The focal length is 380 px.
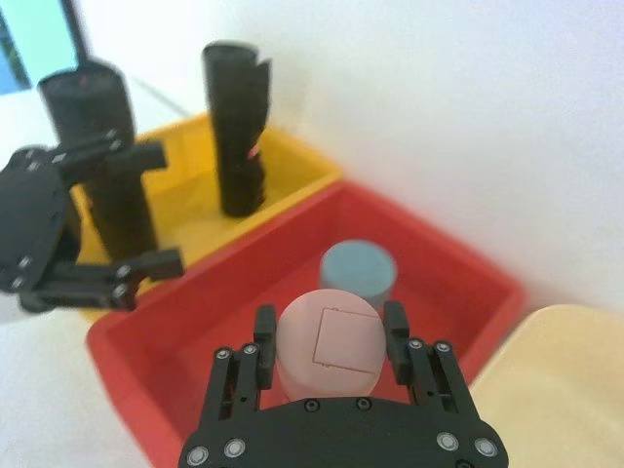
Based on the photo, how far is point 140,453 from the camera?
23.9 cm

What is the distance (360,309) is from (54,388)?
235 mm

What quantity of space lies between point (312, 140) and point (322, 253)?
0.373 feet

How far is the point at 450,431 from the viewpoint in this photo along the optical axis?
9.5cm

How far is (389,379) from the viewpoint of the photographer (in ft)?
0.896

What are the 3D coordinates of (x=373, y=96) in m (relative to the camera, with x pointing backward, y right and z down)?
(-0.311, 0.049, -0.112)

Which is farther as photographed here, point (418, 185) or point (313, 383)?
point (418, 185)

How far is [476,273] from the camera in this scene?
28.2 centimetres

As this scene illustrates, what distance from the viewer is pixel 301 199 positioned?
31.9 centimetres

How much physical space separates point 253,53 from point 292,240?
0.490 feet

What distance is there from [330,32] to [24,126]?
1.275ft

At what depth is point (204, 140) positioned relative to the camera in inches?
16.14

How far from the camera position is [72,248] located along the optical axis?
186mm

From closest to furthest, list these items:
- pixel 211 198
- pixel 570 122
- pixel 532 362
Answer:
pixel 570 122 < pixel 532 362 < pixel 211 198

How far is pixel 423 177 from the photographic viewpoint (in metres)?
0.313

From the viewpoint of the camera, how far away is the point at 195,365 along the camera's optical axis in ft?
0.902

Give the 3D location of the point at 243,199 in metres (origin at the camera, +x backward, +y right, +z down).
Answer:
(-0.372, -0.068, -0.034)

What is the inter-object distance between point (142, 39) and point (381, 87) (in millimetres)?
395

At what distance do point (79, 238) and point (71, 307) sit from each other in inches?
1.61

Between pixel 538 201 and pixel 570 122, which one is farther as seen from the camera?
pixel 538 201

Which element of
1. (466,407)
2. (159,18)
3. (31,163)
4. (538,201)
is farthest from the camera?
(159,18)

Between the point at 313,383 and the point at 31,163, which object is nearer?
the point at 313,383

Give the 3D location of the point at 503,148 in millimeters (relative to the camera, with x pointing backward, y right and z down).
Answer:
(-260, 130, -58)
